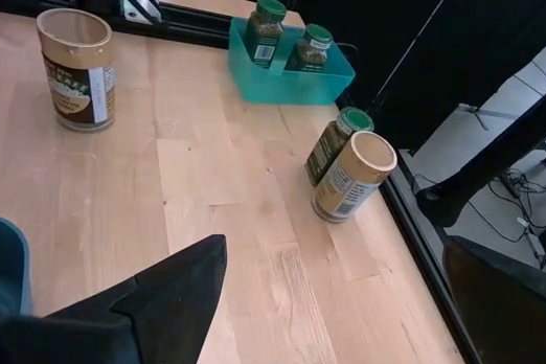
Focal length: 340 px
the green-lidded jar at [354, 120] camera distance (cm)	39.8
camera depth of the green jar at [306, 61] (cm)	51.1
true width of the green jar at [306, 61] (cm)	5.0
